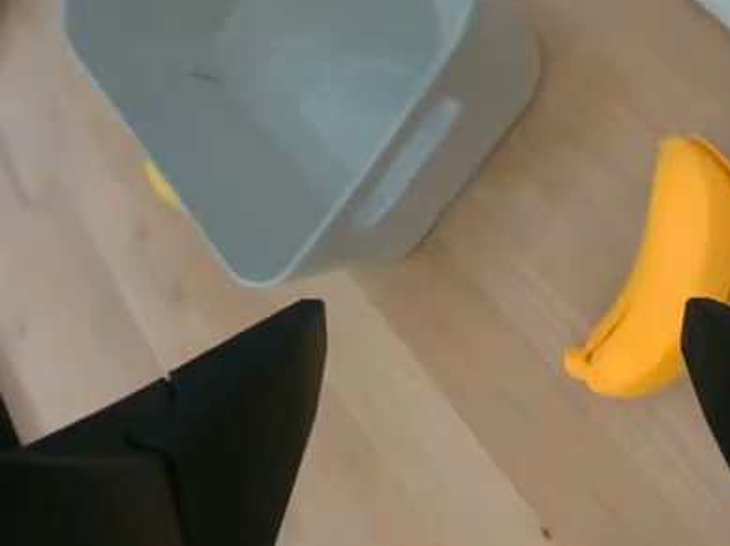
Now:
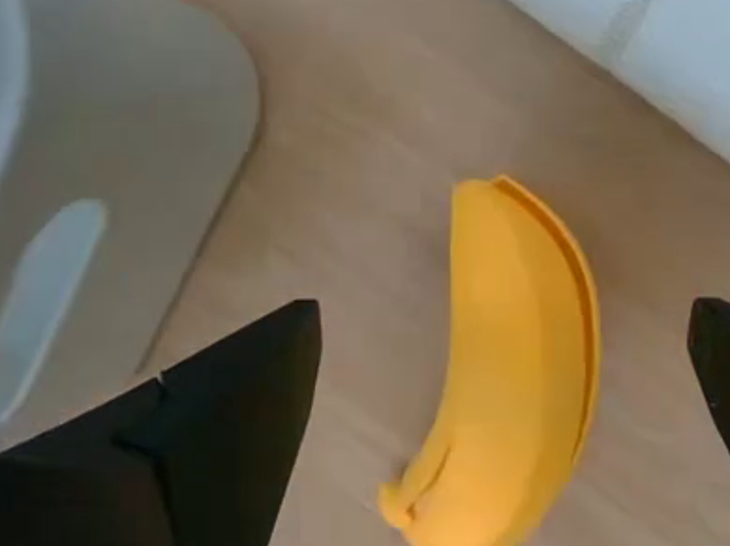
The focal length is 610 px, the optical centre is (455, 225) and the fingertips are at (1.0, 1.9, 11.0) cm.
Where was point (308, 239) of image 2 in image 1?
[551, 171]
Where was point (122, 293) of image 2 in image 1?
[439, 174]
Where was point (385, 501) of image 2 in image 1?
[568, 360]
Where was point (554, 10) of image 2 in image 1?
out of view
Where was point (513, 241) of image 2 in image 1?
[700, 178]
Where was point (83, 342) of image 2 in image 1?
[413, 197]
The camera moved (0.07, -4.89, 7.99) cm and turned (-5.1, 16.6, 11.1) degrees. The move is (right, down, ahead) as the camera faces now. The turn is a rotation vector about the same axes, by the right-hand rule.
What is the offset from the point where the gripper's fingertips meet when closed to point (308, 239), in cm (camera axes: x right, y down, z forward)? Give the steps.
Same point in image 1: (551, 171)
Lens distortion: small
Corrected for the turn = (551, 171) rotated by (5.1, -16.6, -11.1) degrees = (356, 115)
Parallax in y = 115 - 239 = -124 px
Pixels from centre = 115 - 225 = -110 px
Depth = (focal length * move down - pixels from centre * move ahead) / parallax = (610 * (-4.89) - (-110) * 7.99) / (-124) = (-2982.9 - (-878.9)) / (-124) = -2104 / (-124) = 17.0 cm
Right of the camera = (x - centre x) * depth / focal length = (308 - 455) * 17.0 / 610 = -4.1 cm
Down from the camera = (y - centre y) * depth / focal length = (239 - 225) * 17.0 / 610 = 0.4 cm
Offset = (right, down, depth) - fingertips = (-4.1, 0.4, 17.0) - (1.0, 1.9, 11.0) = (-5.1, -1.5, 6.0) cm
Would the fingertips close on that exact spot? no
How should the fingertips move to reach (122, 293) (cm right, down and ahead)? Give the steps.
Same point in image 1: (439, 174)
Lens distortion: small
Corrected for the turn = (439, 174) rotated by (5.1, -16.6, -11.1) degrees = (239, 137)
Parallax in y = 137 - 293 = -156 px
Pixels from centre = 137 - 225 = -88 px
Depth = (focal length * move down - pixels from centre * move ahead) / parallax = (610 * (-4.89) - (-88) * 7.99) / (-156) = (-2982.9 - (-703.12)) / (-156) = -2279.78 / (-156) = 14.6 cm
Right of the camera = (x - centre x) * depth / focal length = (122 - 455) * 14.6 / 610 = -8.0 cm
Down from the camera = (y - centre y) * depth / focal length = (293 - 225) * 14.6 / 610 = 1.6 cm
Offset = (right, down, depth) - fingertips = (-8.0, 1.6, 14.6) - (1.0, 1.9, 11.0) = (-9.0, -0.3, 3.6) cm
Would the fingertips close on that exact spot? no
